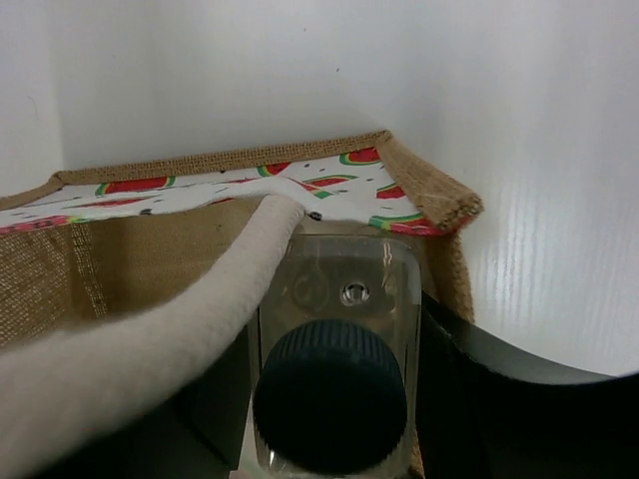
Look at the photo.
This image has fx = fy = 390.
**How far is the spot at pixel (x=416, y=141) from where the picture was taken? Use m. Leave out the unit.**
0.246

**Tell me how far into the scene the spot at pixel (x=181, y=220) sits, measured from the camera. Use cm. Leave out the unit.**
26.3

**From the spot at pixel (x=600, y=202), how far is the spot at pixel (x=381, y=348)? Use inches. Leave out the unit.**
9.1

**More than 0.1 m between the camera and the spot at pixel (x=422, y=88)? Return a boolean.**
true

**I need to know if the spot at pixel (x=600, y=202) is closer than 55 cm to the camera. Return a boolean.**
true

